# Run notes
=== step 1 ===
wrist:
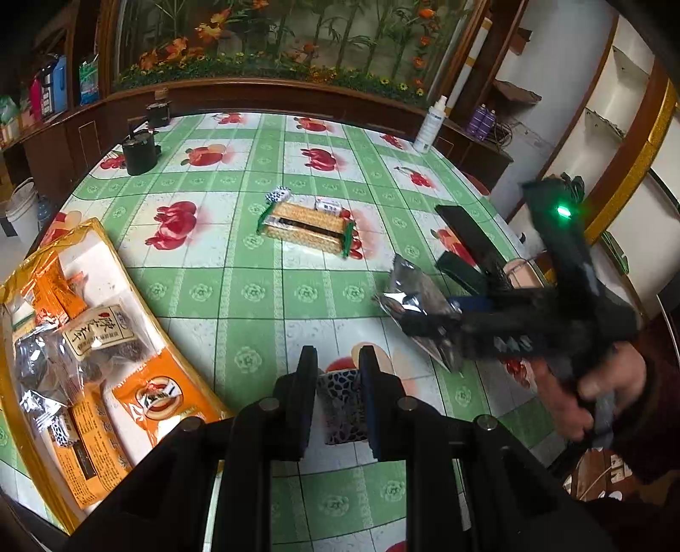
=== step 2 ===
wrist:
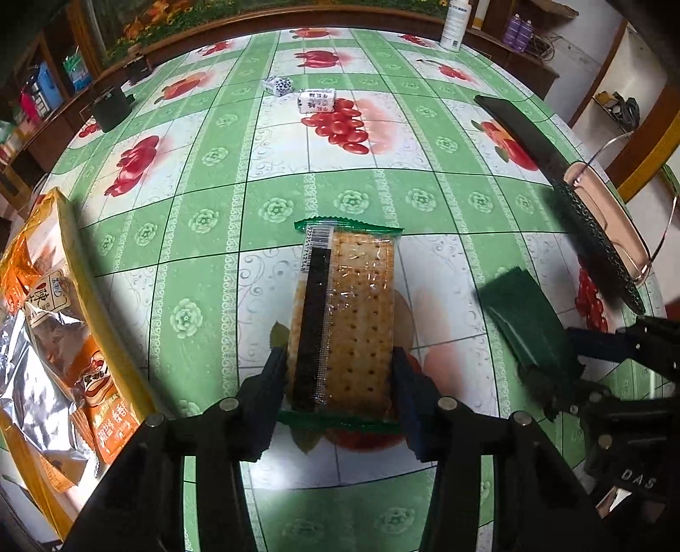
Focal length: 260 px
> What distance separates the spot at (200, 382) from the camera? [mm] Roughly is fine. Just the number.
120
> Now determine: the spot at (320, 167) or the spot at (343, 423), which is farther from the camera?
spot at (320, 167)
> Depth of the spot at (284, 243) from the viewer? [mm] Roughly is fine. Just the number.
152
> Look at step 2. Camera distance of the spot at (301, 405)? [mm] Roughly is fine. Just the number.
99
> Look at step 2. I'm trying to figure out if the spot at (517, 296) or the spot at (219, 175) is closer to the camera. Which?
spot at (517, 296)
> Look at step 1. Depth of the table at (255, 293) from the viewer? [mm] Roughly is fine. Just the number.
242
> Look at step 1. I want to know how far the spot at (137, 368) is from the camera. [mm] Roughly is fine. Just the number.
161
